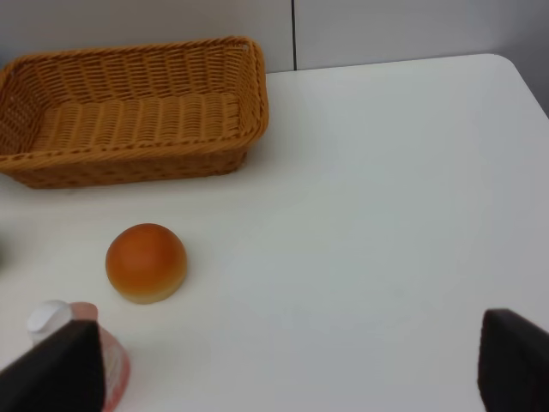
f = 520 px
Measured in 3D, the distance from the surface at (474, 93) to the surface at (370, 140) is 15.6 centimetres.
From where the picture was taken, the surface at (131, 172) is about 53.5 centimetres away.
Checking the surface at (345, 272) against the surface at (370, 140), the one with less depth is the surface at (345, 272).
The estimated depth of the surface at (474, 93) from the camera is 63.3 centimetres.
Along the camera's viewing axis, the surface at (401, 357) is 40.0 centimetres out.
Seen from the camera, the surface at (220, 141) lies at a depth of 49.4 centimetres.
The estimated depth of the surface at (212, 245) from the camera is 49.0 centimetres.
